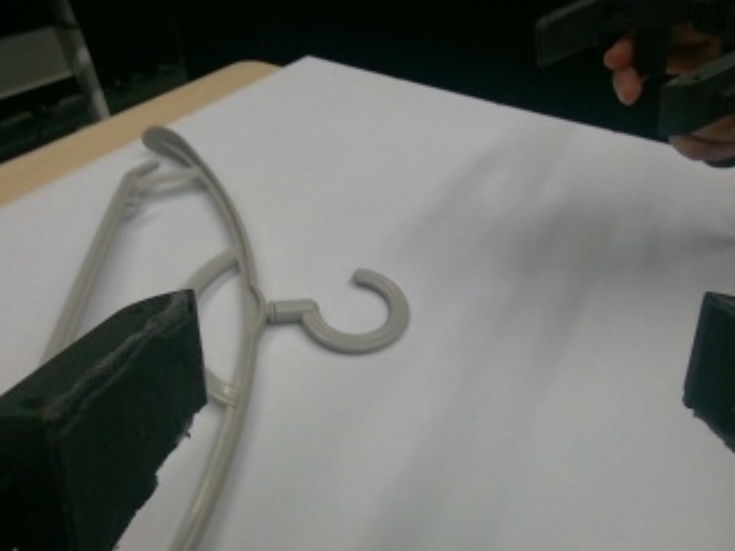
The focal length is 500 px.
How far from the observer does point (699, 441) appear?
0.25 metres

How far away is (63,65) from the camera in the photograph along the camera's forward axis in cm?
166.4

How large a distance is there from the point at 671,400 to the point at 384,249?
0.20m

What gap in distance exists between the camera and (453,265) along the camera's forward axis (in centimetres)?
34.5

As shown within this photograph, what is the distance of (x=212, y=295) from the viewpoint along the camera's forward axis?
32.2 cm

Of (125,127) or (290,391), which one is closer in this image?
(290,391)

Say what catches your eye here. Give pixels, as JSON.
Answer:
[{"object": "hanger", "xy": [246, 283]}]

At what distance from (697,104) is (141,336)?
217 mm

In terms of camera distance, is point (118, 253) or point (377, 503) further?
point (118, 253)

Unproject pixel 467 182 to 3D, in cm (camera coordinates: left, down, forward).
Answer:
(-8.6, -8.0, 42.3)

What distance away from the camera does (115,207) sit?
0.38 metres

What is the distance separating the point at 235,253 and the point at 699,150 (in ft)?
0.98

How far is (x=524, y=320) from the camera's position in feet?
1.01

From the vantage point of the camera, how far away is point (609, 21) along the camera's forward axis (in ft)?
0.86

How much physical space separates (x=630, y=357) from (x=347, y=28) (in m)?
1.08

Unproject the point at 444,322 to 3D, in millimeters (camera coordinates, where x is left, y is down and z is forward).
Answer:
(-48, 29, 306)

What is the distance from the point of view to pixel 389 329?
298mm

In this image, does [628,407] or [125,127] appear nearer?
[628,407]
